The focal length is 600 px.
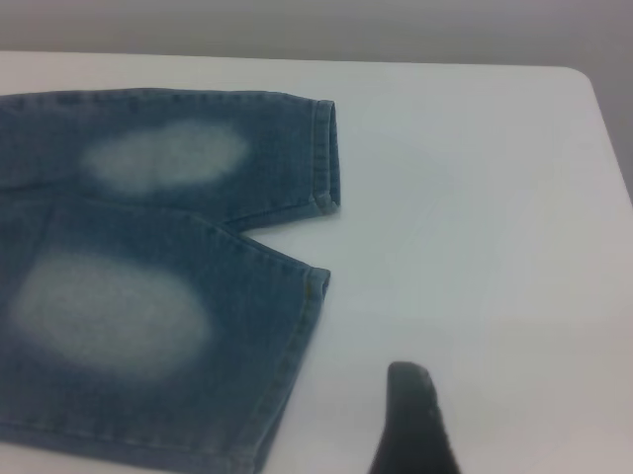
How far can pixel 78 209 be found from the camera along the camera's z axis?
0.584 m

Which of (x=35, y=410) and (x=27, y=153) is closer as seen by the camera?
(x=35, y=410)

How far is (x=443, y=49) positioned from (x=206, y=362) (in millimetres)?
521

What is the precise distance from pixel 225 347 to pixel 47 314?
154 millimetres

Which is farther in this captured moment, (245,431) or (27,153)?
(27,153)

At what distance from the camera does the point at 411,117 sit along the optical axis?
0.680 metres

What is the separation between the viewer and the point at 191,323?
0.504 metres

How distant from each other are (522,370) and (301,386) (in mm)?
176

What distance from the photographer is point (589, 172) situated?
617 millimetres

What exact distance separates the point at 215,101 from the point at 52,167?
7.40 inches

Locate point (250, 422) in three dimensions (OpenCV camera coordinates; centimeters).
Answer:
(-4.6, 13.6, 45.5)

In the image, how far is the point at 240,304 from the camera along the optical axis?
1.682 feet

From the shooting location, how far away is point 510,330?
19.81 inches

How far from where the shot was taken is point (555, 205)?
589mm

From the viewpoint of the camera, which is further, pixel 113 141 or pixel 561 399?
pixel 113 141

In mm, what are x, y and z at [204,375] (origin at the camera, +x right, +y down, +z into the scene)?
(-84, 105, 476)

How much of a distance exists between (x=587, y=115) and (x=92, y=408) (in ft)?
1.913

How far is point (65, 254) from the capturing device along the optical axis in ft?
1.811

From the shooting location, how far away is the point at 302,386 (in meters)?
0.475

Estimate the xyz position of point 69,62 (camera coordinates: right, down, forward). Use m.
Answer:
(-0.306, -0.229, 0.769)

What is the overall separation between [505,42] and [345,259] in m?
0.397
